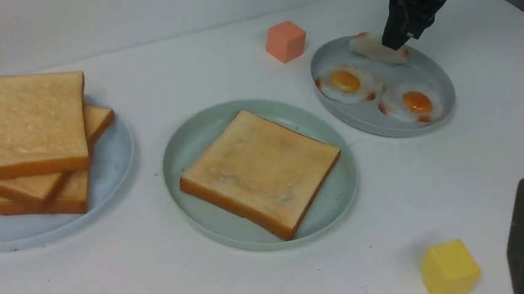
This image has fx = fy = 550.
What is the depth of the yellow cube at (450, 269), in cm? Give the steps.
Actual span ≈ 4.9 cm
Opposite edges: (422, 277), (476, 262)
Apparent span = √((476 - 422)² + (277 - 262)²) = 56 px
Depth = focal length × actual span / apparent span = 550 × 4.9 / 56 = 48.1 cm
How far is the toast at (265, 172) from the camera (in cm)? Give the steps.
Actual span ≈ 11.8 cm
Opposite edges: (210, 145), (315, 196)
Apparent span = √((315 - 210)² + (196 - 145)²) = 117 px
Depth = focal length × actual span / apparent span = 550 × 11.8 / 117 = 55.5 cm
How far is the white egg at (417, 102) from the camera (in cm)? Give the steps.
Actual span ≈ 8.1 cm
Opposite edges: (380, 99), (442, 104)
Apparent span = √((442 - 380)² + (104 - 99)²) = 62 px
Depth = focal length × actual span / apparent span = 550 × 8.1 / 62 = 71.9 cm
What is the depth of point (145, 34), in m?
0.68
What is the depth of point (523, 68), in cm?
84.0
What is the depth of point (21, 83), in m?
0.53
